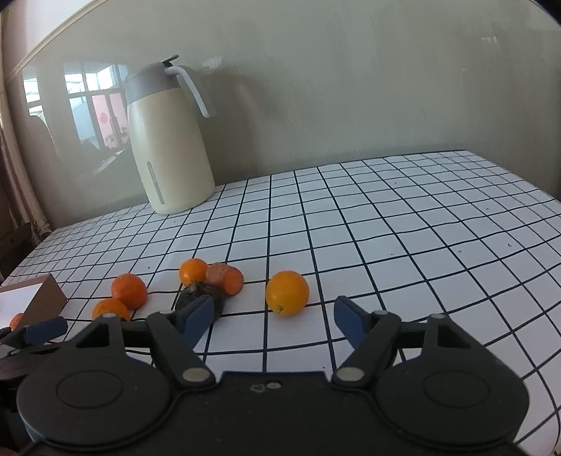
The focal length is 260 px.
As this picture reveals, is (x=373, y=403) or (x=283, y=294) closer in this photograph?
(x=373, y=403)

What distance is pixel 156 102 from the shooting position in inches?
13.87

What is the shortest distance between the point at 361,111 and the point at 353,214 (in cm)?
28.7

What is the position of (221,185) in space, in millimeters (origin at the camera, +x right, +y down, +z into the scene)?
(-118, -116, 552)

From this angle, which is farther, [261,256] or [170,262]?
[170,262]

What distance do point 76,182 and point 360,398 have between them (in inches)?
30.17

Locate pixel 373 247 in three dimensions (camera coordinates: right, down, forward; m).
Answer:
(0.100, 0.010, 0.255)

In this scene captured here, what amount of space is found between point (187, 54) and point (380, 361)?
0.577m

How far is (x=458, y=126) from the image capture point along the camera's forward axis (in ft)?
1.526

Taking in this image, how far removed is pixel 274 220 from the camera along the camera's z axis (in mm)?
348

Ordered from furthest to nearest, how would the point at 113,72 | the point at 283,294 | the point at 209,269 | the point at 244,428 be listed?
the point at 113,72
the point at 209,269
the point at 283,294
the point at 244,428

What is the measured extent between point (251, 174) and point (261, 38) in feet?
0.959

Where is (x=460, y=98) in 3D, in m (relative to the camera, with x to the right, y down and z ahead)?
(0.431, -0.326, 0.431)

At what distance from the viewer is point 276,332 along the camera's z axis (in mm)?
190

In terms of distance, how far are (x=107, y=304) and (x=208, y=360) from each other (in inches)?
4.39

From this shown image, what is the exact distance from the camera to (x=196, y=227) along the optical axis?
14.88 inches

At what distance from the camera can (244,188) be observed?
47.7 cm

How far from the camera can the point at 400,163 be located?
44.8cm

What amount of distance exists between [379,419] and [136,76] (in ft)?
1.595

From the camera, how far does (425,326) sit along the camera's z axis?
0.254 ft

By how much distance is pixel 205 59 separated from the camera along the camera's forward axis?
16.59 inches

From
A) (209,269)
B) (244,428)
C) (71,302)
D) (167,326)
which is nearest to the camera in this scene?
(244,428)
